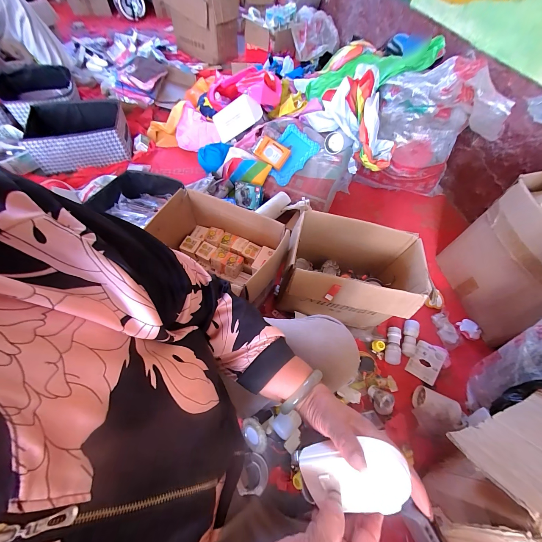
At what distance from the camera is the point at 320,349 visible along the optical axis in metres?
0.38

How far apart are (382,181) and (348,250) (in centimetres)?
58.6

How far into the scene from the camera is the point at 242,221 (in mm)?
725

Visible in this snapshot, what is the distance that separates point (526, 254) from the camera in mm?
698

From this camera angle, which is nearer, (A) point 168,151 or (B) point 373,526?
(B) point 373,526

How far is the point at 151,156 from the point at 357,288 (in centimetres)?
136.2

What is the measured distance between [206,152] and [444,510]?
1380 millimetres

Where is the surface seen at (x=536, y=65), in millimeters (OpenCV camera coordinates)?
(978, -755, 890)

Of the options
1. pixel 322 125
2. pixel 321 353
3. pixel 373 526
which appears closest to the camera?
pixel 373 526

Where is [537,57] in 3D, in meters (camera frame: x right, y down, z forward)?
(0.972, -0.780, 0.883)

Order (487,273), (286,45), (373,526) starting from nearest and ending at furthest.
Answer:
(373,526), (487,273), (286,45)

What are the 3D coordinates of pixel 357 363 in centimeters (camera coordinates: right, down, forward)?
(13.6, 14.7, 38.2)

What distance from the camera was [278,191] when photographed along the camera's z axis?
104.1cm

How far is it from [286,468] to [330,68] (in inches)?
65.10

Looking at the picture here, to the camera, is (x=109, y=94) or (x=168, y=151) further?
(x=109, y=94)

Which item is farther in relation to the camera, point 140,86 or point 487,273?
point 140,86

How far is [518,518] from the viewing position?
1.316 ft

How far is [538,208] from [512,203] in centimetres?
6.8

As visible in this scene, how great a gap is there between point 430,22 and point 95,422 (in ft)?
6.66

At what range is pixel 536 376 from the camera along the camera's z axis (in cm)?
59.6

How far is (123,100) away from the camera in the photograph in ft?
5.27

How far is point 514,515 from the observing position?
0.41m

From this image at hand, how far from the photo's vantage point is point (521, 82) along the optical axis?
0.94 meters
